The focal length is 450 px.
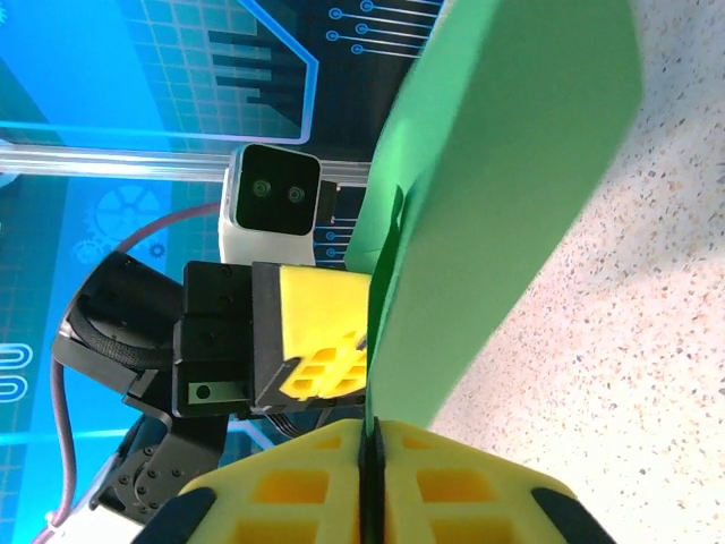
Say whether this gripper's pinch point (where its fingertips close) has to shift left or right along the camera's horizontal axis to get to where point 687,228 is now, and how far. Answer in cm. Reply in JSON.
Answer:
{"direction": "right", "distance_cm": 15.7}

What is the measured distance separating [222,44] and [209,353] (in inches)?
23.25

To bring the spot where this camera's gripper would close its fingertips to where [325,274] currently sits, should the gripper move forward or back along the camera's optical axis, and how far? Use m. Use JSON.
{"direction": "forward", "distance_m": 0.062}

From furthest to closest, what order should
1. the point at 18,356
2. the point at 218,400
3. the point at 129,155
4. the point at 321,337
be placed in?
1. the point at 129,155
2. the point at 18,356
3. the point at 218,400
4. the point at 321,337

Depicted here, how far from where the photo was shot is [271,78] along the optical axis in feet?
2.291

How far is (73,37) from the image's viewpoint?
2.003 feet

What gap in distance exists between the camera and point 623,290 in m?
0.254

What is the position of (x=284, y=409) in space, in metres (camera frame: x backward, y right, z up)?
(-0.184, -0.033, -0.055)

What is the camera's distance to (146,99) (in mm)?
727

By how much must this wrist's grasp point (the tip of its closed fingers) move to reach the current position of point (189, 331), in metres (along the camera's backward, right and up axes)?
(-0.097, -0.076, 0.011)

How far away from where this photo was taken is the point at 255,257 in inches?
8.74

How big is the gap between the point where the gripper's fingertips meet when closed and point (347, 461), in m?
0.024

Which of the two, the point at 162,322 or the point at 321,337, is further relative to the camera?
the point at 162,322

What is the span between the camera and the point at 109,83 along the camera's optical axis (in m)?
0.691

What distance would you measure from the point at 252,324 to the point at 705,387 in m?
0.212

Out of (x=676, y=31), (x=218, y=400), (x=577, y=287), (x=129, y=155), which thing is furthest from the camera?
(x=129, y=155)

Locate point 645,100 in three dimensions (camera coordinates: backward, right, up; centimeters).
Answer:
(-23.9, 15.3, 9.6)

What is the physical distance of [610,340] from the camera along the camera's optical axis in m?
0.265

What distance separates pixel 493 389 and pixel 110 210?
2.524 feet

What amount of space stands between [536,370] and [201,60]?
2.075 ft

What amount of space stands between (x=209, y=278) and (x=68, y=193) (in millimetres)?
804

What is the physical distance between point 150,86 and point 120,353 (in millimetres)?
609

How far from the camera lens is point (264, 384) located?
0.544 ft

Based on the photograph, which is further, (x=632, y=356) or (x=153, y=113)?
(x=153, y=113)

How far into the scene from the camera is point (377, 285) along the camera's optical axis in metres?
0.116

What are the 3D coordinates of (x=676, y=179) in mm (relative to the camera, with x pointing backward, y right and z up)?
(-220, 157, 49)
